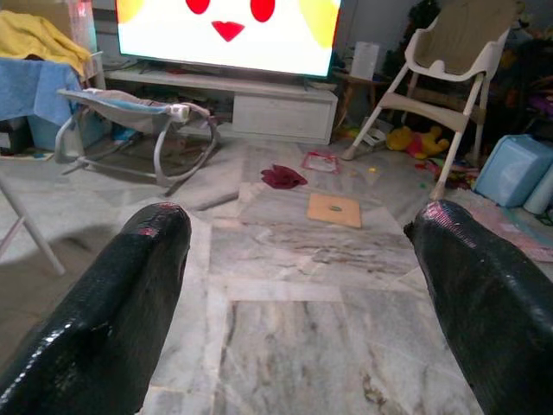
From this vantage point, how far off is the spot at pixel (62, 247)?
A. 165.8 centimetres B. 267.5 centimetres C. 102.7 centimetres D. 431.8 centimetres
C
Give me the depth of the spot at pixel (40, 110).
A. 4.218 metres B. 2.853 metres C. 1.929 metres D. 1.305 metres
D
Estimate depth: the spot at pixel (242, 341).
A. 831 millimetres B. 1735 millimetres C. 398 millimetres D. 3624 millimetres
A
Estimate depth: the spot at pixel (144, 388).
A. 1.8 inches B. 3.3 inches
B
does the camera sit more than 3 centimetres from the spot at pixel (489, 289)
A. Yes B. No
A
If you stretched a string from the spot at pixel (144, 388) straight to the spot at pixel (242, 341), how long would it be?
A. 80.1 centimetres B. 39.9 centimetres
A
